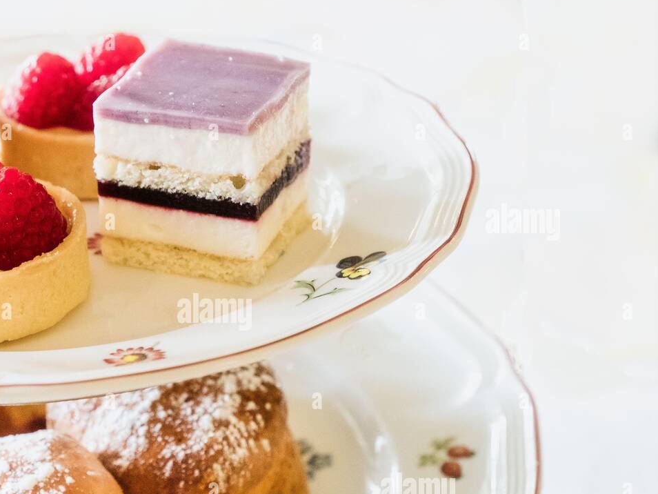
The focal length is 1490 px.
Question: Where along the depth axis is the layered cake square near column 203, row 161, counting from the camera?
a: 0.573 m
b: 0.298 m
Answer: b

